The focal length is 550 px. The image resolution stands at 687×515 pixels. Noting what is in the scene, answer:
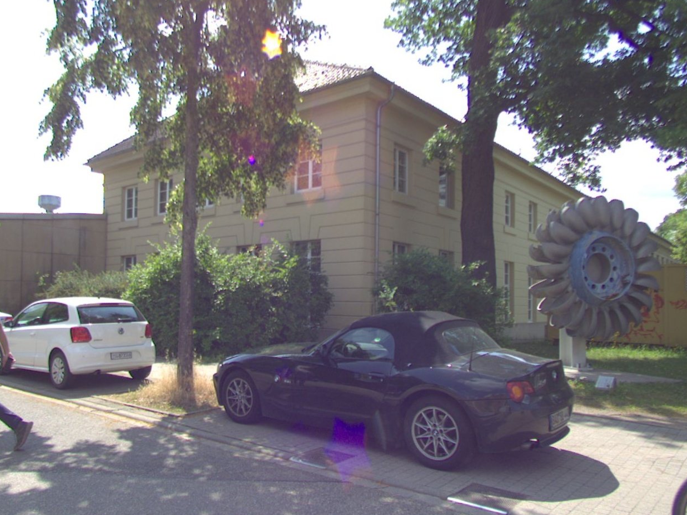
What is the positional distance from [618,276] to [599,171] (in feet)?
39.5

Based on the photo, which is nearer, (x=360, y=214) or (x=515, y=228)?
(x=360, y=214)

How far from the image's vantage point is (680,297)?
18.4 metres

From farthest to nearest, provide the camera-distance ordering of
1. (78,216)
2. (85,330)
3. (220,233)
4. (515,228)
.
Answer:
(515,228)
(78,216)
(220,233)
(85,330)

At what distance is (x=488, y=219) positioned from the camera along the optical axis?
17.8 m

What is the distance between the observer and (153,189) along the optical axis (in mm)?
23181

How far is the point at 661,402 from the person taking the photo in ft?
26.9

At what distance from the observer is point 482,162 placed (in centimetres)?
1772

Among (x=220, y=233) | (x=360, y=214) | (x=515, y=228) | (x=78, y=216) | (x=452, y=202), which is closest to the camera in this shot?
(x=360, y=214)

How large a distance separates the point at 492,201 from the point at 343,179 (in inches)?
182

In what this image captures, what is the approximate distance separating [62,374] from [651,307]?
10129mm

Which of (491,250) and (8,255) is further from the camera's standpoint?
(8,255)

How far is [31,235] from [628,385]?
72.2 feet

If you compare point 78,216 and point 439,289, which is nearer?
point 439,289

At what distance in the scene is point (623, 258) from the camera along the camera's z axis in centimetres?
1063

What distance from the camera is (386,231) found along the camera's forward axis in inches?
703

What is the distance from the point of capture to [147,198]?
2334cm

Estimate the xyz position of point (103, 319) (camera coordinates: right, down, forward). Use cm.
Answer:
(-382, 96, 838)

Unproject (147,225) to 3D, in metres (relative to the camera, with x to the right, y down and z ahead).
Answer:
(-8.53, -1.38, 23.29)

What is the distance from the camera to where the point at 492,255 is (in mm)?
17739

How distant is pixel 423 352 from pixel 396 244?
13.7m

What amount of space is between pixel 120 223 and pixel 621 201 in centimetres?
2063

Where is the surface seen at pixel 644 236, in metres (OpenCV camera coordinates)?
(5.17, -0.33, 10.52)
